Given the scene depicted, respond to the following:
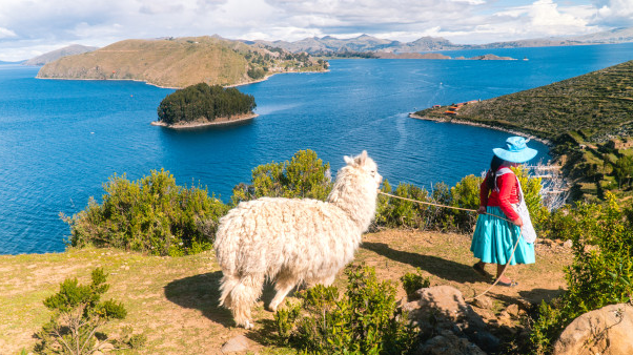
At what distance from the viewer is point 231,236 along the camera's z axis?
5978 mm

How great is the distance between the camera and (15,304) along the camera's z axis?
24.5 feet

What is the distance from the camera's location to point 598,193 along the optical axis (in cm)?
4219

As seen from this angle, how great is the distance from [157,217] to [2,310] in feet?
22.3

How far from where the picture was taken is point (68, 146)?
253 feet

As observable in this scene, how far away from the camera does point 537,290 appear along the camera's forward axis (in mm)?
7647

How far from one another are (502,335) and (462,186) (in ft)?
33.2

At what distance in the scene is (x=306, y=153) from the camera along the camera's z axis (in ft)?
53.8

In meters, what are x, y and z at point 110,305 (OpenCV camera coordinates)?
(-3.57, 2.22, 6.00)

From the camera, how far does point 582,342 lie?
3.65 meters

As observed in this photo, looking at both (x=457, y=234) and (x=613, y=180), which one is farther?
(x=613, y=180)

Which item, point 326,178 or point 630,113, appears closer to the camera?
point 326,178

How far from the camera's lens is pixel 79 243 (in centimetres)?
1416

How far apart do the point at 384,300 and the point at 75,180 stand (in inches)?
2603

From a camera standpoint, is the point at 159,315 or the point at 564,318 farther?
the point at 159,315

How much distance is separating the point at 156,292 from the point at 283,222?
436 cm

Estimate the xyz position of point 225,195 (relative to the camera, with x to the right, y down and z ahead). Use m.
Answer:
(-13.02, 2.65, 49.77)

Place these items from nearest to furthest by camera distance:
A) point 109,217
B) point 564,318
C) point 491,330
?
point 564,318
point 491,330
point 109,217

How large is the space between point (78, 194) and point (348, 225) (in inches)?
2215

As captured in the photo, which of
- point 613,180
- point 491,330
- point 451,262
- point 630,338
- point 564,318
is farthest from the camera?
point 613,180

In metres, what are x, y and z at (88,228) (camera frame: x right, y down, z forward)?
(-9.52, 2.14, 14.49)

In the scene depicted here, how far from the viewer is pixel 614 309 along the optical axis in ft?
12.3

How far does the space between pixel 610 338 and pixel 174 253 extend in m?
12.0
